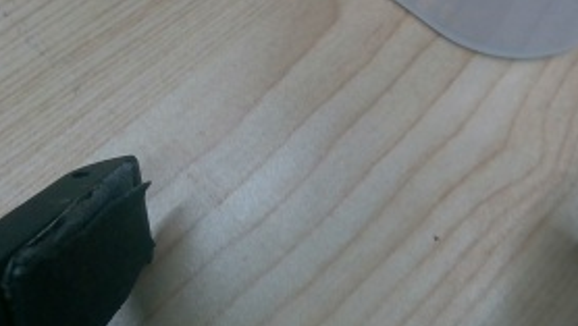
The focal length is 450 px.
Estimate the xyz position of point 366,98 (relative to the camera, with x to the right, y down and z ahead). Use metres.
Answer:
(0.019, -0.016, 0.109)

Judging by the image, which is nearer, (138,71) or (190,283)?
(190,283)

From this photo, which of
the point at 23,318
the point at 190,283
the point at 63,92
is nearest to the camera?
the point at 23,318

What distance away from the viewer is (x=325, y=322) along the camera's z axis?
8.9 centimetres

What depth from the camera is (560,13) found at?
0.114m

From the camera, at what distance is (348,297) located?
9.0cm

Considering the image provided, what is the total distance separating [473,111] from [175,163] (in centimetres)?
7.1

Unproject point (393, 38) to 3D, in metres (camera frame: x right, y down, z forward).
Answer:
(0.027, -0.032, 0.116)

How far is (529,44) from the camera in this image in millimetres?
111

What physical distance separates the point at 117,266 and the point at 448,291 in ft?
0.205

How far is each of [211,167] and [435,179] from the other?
51 mm

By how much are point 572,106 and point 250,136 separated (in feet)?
0.256

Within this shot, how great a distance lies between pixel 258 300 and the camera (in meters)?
0.092

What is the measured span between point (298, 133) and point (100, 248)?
5.0 centimetres

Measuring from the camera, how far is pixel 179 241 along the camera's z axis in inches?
3.90

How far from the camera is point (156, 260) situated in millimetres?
98

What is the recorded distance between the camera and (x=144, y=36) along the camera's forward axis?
12.3 centimetres

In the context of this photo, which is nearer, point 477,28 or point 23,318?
point 23,318

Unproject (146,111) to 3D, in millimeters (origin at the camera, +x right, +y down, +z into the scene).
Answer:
(-34, -12, 114)

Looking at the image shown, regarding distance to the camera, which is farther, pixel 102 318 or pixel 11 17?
pixel 11 17

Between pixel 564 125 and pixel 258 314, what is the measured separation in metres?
0.082

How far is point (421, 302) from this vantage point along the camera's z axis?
0.088m

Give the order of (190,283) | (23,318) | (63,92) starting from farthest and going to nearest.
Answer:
(63,92), (190,283), (23,318)
